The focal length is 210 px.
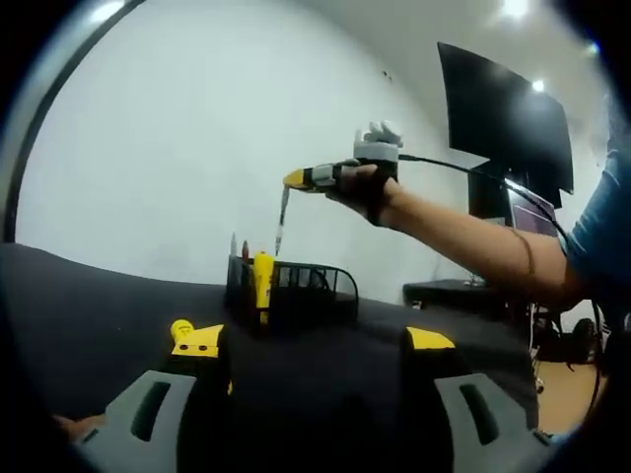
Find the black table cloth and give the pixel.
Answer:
[89,315]

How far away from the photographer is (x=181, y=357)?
7.0cm

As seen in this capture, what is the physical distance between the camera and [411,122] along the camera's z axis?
1345mm

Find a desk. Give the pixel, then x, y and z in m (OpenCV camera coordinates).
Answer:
(453, 294), at (0.747, 0.325, 0.969)

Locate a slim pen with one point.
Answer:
(281,222)

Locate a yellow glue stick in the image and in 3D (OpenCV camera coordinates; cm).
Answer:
(262, 281), at (-8.3, 6.5, 28.9)

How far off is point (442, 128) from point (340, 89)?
156.5cm

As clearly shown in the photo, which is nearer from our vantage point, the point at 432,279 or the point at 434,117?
the point at 432,279

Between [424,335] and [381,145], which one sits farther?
[381,145]

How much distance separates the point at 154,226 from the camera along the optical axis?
42.6cm

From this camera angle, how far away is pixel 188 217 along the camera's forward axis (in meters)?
0.494

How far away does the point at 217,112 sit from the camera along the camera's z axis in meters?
0.524

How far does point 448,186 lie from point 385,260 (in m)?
1.211

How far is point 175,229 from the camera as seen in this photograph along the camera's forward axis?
1.540ft

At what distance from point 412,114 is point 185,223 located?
5.663ft

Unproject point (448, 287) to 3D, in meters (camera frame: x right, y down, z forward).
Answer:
(0.796, 0.316, 1.096)

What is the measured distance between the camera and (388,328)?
33.8 centimetres

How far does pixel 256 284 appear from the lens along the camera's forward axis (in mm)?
286

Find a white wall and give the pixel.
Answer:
(177, 148)

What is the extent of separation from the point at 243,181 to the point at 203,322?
46.2cm

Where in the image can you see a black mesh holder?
(306, 292)

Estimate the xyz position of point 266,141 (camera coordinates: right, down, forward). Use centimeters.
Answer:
(-18.3, -32.6, 64.8)

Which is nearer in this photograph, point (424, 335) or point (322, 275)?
point (424, 335)
